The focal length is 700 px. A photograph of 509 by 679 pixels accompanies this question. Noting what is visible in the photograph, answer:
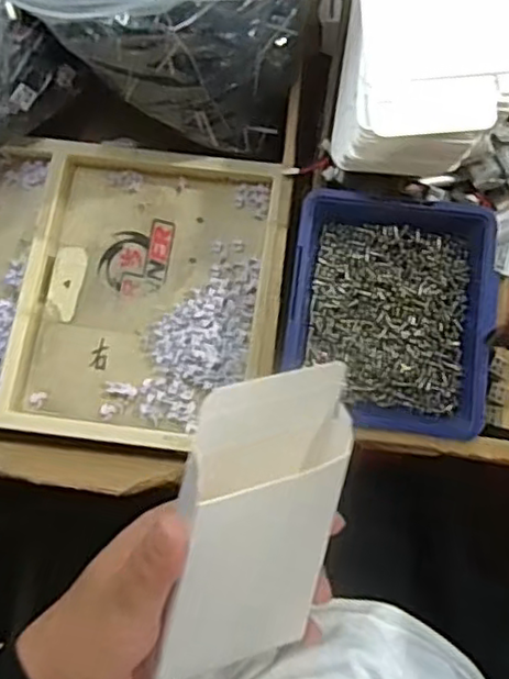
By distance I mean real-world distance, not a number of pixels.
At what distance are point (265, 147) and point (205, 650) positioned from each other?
0.307 metres

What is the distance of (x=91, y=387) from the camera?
0.499 metres

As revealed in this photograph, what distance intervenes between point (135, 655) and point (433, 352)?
23.8cm

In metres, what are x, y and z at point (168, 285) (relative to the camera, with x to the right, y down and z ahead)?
(-0.059, -0.040, 0.500)

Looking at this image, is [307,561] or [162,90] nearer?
[307,561]

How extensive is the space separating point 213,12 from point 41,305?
0.783 feet

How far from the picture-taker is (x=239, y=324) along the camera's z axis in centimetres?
48.6

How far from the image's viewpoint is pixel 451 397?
44.0 centimetres

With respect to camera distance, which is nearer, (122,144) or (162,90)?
(162,90)

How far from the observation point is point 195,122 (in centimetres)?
45.1

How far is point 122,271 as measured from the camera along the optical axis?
505mm

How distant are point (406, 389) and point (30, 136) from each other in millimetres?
312

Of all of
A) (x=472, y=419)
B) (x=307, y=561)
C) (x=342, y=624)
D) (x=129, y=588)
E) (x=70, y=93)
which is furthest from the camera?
(x=70, y=93)

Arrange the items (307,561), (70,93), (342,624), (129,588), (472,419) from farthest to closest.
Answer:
(70,93)
(472,419)
(342,624)
(307,561)
(129,588)

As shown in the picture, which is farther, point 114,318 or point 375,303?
point 114,318

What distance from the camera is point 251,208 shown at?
49.5 centimetres

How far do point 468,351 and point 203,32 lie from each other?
0.818 ft

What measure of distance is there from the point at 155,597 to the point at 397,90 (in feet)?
0.888

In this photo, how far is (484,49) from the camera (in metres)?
0.364

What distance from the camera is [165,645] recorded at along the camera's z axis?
0.318m

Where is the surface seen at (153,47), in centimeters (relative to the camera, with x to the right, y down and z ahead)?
(-5.9, -16.8, 38.8)

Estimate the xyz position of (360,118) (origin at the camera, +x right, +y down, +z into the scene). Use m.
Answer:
(0.058, -0.123, 0.373)

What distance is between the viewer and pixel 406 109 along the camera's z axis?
36.9cm
